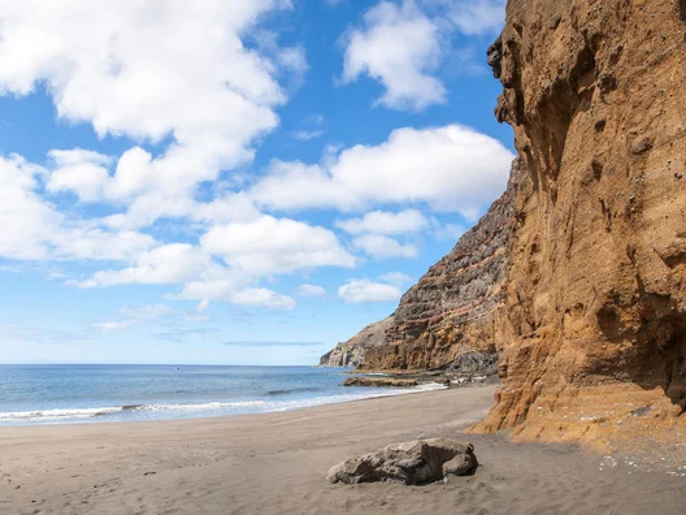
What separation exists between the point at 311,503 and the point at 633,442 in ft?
15.9

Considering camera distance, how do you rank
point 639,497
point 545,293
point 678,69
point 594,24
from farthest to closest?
point 545,293
point 594,24
point 678,69
point 639,497

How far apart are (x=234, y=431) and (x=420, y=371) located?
5520 centimetres

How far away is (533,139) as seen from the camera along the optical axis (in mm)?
11899

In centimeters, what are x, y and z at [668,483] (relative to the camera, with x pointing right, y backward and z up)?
(404, -636, -280)

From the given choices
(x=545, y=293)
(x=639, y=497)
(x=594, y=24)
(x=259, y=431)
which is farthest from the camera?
(x=259, y=431)

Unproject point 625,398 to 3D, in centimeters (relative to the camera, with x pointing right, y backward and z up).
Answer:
(457, -828, -229)

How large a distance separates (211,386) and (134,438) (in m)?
49.6

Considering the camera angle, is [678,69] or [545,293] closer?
[678,69]

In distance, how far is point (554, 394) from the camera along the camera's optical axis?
31.5 ft

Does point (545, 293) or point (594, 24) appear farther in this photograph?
point (545, 293)

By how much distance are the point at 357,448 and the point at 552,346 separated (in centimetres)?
497

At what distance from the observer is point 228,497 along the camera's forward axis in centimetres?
781

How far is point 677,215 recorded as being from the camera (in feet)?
22.8

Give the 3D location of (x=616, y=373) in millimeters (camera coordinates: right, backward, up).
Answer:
(4538, -8478, -1933)

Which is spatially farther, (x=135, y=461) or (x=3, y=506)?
(x=135, y=461)

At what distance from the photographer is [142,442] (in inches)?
577

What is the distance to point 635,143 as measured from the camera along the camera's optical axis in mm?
7784

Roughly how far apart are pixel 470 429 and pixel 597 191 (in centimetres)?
612

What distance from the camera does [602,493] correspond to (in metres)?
6.44

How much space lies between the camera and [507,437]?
10.3m

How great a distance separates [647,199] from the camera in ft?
24.7

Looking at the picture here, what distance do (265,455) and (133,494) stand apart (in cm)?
374
